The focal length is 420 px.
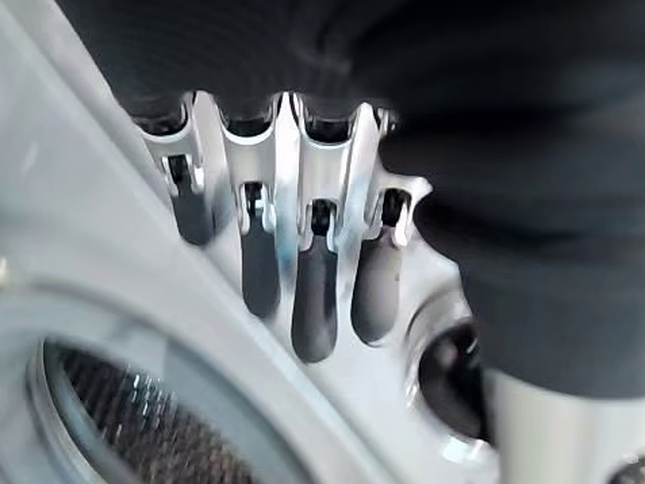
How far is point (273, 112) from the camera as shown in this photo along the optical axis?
0.380 ft

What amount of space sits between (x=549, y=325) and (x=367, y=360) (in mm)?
135

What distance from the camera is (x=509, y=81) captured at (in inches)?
2.25

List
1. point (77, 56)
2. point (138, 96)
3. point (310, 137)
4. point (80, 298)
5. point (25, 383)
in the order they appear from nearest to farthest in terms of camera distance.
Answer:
point (138, 96)
point (310, 137)
point (77, 56)
point (80, 298)
point (25, 383)

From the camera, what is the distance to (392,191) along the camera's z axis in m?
0.14

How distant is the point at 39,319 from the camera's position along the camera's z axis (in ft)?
0.83

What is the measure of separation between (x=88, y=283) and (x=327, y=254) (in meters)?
0.16

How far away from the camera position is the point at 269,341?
0.21m

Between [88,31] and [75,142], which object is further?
[75,142]

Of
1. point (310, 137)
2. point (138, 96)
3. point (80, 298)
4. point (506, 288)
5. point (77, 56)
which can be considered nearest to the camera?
point (506, 288)

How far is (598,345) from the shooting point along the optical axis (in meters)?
0.07

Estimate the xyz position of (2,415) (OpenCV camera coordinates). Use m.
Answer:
(-0.271, 0.147, 0.333)

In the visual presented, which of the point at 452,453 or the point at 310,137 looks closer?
the point at 310,137

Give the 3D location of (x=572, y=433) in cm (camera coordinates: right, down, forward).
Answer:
(4.3, 3.3, 7.3)

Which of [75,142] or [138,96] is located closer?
[138,96]

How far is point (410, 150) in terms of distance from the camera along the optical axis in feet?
0.23

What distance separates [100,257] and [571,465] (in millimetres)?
221

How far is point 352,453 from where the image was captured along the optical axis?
0.22 meters

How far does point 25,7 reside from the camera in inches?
6.89

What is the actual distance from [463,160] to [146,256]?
0.19m

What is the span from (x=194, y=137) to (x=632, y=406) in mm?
117

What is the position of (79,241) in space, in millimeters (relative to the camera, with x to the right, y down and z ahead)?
(-131, 0, 220)

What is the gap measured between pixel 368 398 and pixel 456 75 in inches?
6.89
